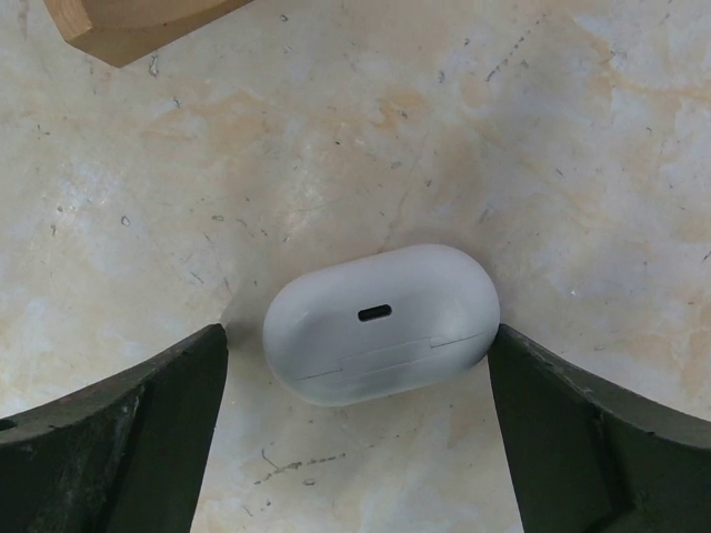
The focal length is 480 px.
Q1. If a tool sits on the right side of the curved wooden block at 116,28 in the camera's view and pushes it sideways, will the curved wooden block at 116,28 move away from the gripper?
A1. yes

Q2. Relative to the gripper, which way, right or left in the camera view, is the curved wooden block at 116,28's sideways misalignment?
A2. left

